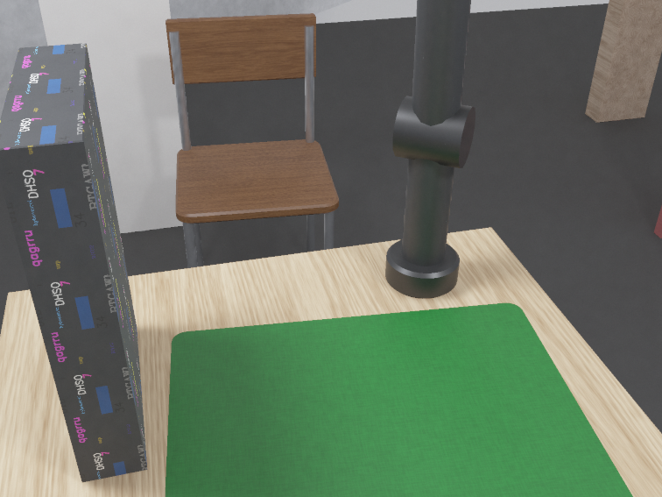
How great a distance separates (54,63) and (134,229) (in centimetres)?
218.4

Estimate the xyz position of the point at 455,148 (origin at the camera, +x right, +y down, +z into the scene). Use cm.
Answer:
(12.3, -9.8, 72.5)

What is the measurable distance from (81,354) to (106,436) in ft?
0.293

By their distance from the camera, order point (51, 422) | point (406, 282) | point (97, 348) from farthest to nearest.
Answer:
point (406, 282) > point (51, 422) > point (97, 348)

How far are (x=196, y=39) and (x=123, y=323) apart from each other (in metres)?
1.638

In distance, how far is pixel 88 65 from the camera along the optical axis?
59.6 centimetres

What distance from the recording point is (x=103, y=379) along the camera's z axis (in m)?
0.563

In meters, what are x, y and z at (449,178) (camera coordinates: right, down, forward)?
(0.124, -0.073, 0.772)

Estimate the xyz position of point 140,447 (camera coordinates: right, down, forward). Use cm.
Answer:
(-15.8, 16.5, 61.2)

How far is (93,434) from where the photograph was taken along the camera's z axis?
590mm

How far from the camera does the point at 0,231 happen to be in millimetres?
2702

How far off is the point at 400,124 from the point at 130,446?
0.395 meters

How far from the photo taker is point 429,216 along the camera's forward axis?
78.9cm

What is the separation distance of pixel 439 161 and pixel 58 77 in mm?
374

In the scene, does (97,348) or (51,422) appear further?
(51,422)

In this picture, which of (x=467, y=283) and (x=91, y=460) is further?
(x=467, y=283)

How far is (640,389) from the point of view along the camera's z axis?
2.048 metres

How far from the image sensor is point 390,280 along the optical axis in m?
0.840

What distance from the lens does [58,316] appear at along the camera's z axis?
1.714 feet

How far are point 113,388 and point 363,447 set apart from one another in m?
0.224

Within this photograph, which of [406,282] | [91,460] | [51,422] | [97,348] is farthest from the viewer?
[406,282]

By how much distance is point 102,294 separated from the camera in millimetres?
522
